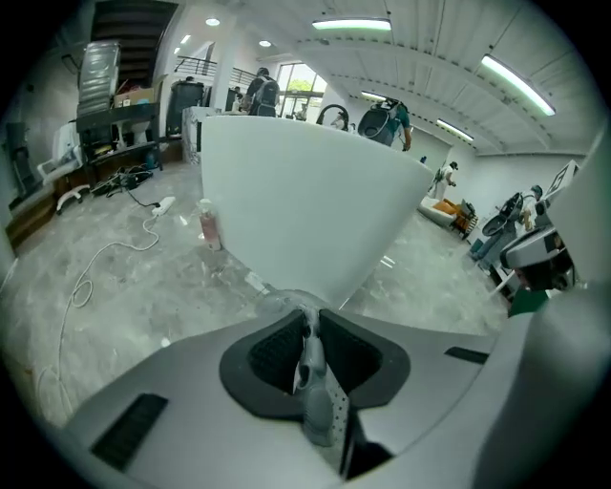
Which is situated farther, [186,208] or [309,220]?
[186,208]

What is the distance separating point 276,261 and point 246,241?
5.93 inches

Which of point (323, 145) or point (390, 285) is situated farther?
point (390, 285)

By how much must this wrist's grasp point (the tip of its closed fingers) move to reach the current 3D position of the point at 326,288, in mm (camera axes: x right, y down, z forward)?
(48, 100, 335)

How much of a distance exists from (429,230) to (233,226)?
8.471ft

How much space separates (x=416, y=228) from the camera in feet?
5.729

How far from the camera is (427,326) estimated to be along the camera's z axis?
23.32 inches

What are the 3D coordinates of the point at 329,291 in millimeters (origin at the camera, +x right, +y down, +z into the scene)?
(68, 163, 444)

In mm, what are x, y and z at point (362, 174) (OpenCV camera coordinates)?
(100, -124, 246)

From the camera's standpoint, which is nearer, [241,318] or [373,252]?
[373,252]

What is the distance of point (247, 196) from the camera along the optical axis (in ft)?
1.381

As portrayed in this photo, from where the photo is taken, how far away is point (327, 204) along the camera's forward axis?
0.310 metres

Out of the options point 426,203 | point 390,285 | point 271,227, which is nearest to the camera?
point 271,227

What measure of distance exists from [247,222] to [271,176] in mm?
205

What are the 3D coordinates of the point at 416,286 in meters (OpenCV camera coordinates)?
(0.746, 0.313, 0.837)

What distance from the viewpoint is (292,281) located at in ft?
1.673

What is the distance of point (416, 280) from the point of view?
2.897ft

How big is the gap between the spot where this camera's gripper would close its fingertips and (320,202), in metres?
0.250

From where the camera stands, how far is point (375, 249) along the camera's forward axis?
0.323 metres

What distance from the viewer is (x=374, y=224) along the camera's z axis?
0.926ft

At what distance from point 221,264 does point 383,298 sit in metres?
0.834

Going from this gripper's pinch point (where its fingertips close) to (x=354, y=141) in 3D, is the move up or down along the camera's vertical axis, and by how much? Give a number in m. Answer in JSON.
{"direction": "up", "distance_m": 0.231}

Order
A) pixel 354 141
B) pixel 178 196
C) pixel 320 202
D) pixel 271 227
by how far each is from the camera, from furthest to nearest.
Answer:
pixel 178 196
pixel 271 227
pixel 320 202
pixel 354 141

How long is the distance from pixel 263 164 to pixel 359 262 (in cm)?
35.2

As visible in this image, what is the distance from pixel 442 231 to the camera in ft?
7.030

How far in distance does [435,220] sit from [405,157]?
338.9cm

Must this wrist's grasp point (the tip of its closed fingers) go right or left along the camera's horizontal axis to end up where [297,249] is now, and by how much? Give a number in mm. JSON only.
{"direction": "left", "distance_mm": 40}
